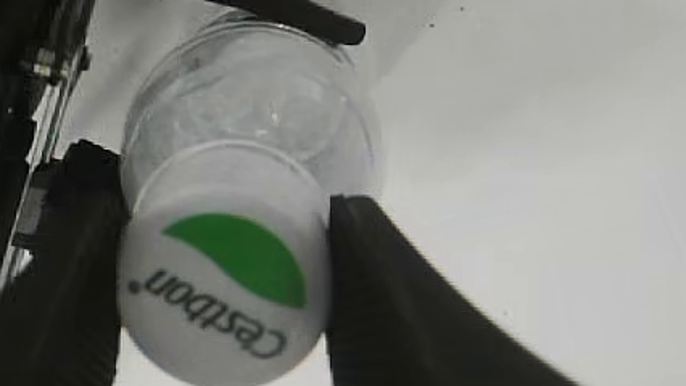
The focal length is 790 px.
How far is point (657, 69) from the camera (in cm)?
26.7
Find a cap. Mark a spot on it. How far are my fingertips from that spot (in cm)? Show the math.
Where the fingertips would meet: pixel (226, 257), depth ≈ 12.1 cm
Cap: pixel (224, 285), depth ≈ 10.9 cm
Forward = object depth - fingertip depth = 10.9 - 12.1 = -1.2 cm
Right of the fingertips ≈ 0.0 cm
Down from the fingertips ≈ 0.1 cm
Straight-line distance = √(forward² + right² + down²) = √((-1.2)² + 0.0² + 0.1²) = 1.2 cm
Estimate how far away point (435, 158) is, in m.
0.283
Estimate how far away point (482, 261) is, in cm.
28.7
